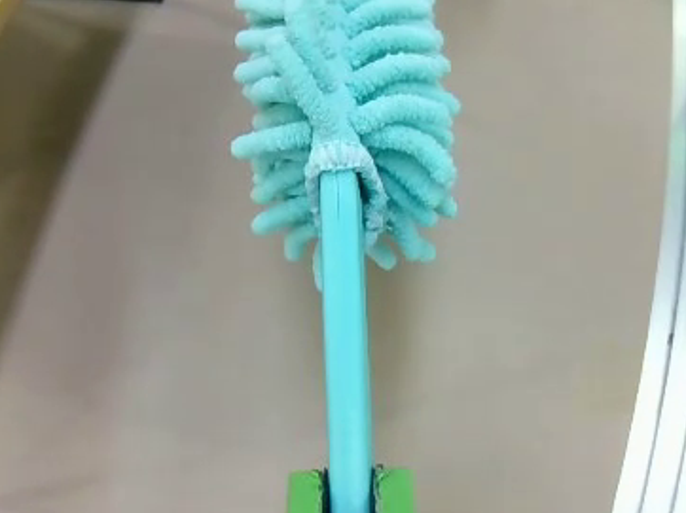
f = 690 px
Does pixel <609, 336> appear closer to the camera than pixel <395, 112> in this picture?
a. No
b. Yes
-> a
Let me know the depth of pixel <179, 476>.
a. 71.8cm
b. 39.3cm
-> b
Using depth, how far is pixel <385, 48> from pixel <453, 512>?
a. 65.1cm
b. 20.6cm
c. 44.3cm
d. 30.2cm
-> d
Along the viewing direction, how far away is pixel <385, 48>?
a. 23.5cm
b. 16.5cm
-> b
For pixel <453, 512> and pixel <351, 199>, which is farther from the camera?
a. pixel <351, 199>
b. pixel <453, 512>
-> b
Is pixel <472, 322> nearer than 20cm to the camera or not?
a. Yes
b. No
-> b
